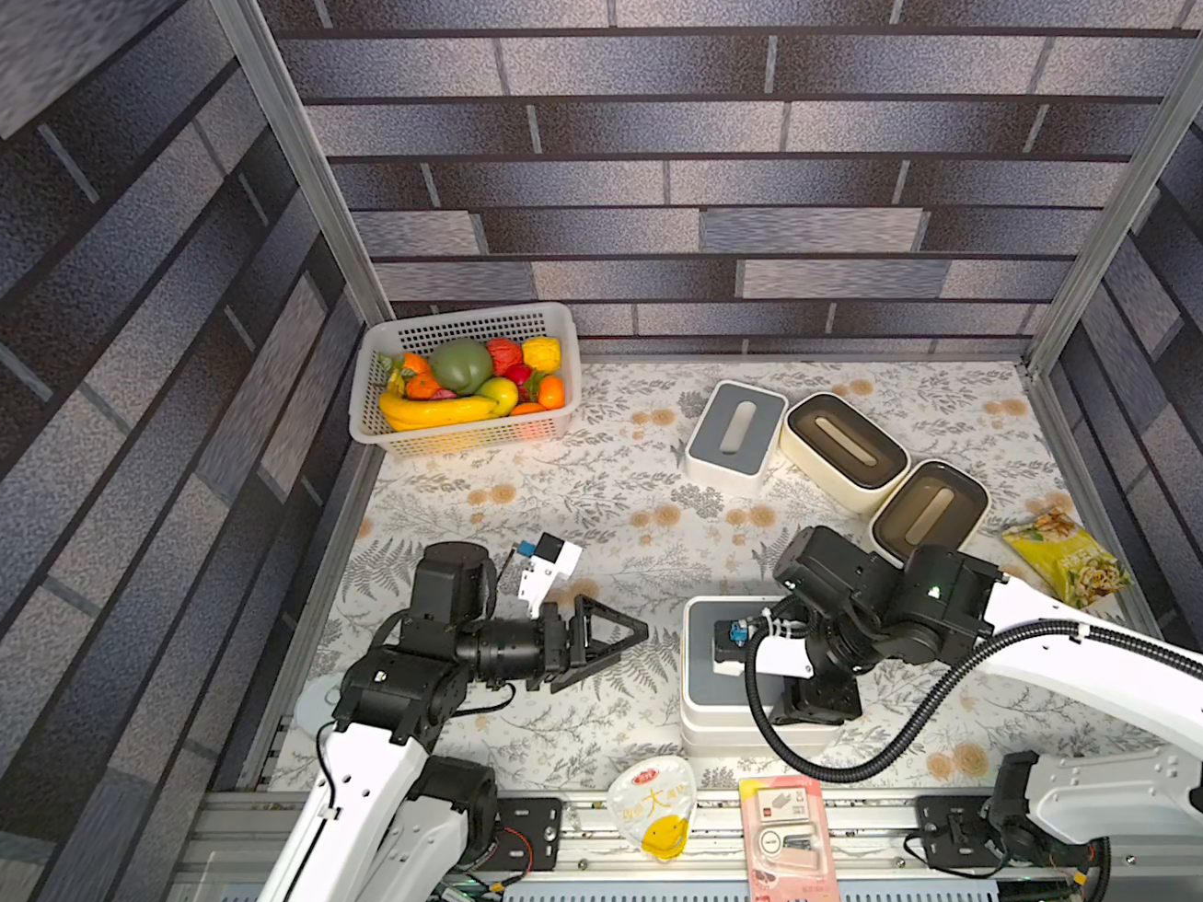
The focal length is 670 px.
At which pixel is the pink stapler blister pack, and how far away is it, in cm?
(793, 856), 72.3 cm
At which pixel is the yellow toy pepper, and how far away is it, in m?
(545, 354), 1.167 m
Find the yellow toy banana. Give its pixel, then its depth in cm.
(399, 411), 102.0 cm
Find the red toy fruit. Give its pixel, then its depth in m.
(505, 355), 1.145 m
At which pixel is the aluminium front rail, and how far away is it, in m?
(212, 815), 0.780 m
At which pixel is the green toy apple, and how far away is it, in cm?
(498, 387), 108.4 cm
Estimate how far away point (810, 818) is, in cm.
75.8
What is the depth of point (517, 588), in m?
0.674
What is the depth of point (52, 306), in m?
0.577
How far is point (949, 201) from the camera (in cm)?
103.8
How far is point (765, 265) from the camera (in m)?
1.126
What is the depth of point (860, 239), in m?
1.094
